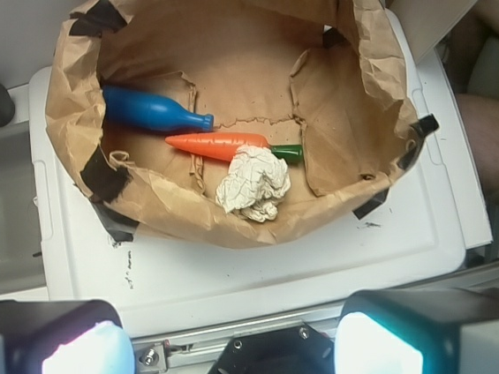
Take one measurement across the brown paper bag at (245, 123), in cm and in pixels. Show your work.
Physical size ≈ 24.2 cm
Edge pixels: (48, 123), (410, 123)
Size in pixels = 410 − 48 = 362 px
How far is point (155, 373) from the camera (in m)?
0.261
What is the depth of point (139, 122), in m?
0.273
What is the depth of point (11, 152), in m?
0.318
